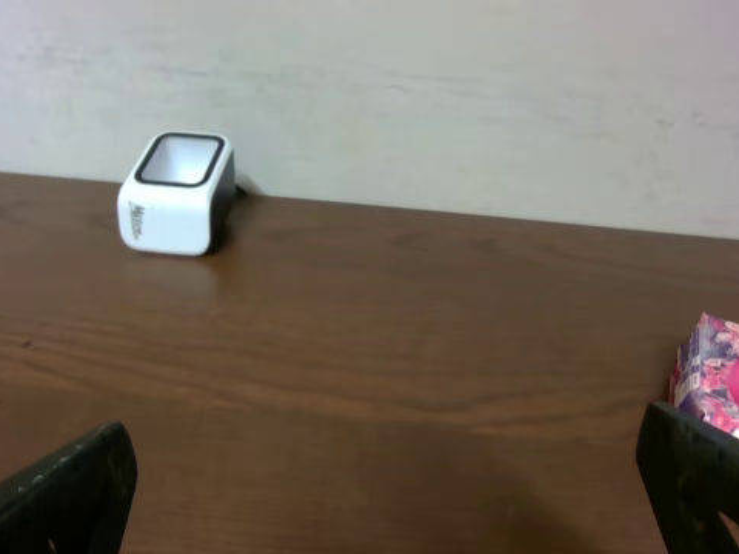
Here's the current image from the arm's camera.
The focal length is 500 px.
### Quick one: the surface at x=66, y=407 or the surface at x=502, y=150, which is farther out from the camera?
the surface at x=502, y=150

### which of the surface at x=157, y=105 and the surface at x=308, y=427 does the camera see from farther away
the surface at x=157, y=105

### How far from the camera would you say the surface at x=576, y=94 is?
about 0.515 meters

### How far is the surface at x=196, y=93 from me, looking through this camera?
about 0.553 meters

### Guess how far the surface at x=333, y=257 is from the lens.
about 0.498 meters

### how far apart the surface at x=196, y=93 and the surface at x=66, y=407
about 0.372 meters

